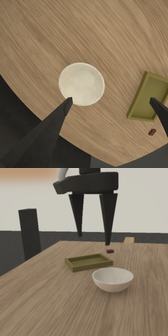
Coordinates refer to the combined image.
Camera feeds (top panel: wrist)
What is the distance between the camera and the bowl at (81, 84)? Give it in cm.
About 24.3 centimetres.
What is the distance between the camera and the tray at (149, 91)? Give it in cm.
About 22.3 centimetres.
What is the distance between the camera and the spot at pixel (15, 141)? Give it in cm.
About 34.5 centimetres.
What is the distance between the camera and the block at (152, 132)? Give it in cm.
About 26.6 centimetres.
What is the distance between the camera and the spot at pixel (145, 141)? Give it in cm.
About 30.1 centimetres.
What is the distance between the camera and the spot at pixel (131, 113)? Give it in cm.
About 24.1 centimetres.
